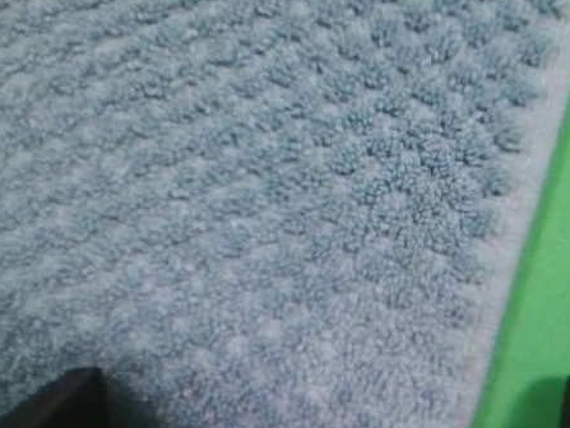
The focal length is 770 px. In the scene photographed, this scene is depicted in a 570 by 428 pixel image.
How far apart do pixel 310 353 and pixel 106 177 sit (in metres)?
0.044

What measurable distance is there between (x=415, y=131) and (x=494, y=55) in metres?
0.018

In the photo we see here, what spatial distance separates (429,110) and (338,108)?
0.015 metres

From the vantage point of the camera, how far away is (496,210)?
0.127 m

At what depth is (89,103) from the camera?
0.434 ft

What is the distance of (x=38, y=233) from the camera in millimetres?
130

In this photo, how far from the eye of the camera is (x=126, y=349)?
0.411 ft

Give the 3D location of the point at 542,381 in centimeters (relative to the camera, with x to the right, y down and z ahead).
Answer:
(4.3, 2.8, 12.6)

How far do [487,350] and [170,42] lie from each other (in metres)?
0.073

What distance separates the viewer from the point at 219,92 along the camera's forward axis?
131 mm

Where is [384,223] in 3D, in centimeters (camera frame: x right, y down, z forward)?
(1.6, 0.2, 12.6)

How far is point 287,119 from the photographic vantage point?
129 mm

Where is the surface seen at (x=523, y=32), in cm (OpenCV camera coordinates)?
(3.9, -3.0, 12.9)

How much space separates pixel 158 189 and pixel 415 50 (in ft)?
0.158

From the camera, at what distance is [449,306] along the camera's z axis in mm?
125

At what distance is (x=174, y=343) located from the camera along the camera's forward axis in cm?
12.5

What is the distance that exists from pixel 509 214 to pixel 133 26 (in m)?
0.070

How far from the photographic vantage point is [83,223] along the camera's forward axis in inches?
5.09
